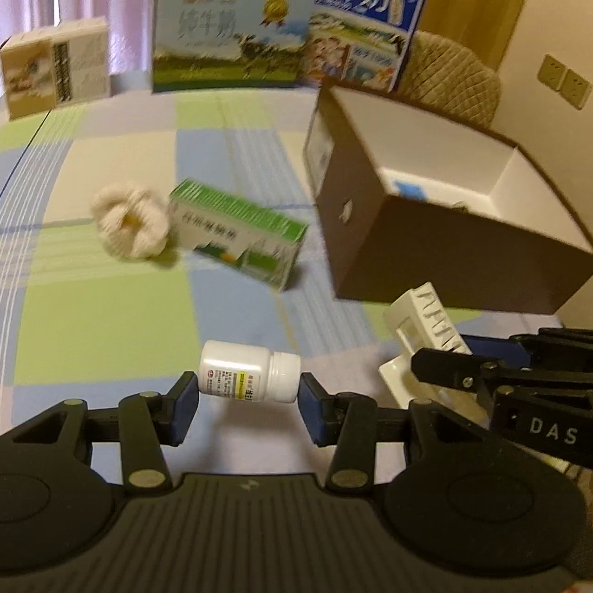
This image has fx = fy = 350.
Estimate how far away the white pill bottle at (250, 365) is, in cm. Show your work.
Real size ≈ 2.5 cm
Endpoints: (245, 400), (253, 345)
Apparent size = sqrt((253 - 245)^2 + (400 - 345)^2) = 56 px
Depth = focal length * real size / apparent size = 350 * 2.5 / 56 = 15.6 cm
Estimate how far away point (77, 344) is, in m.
0.237
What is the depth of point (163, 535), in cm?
4.5
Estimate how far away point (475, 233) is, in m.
0.225
